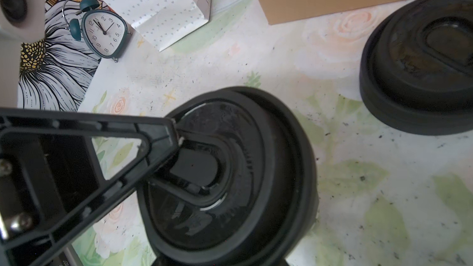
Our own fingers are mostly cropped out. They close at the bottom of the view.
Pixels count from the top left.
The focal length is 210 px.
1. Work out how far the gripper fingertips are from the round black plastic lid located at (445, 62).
Around 16.8 cm, I'd say.
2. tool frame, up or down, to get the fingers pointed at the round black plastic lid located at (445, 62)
Shift up.
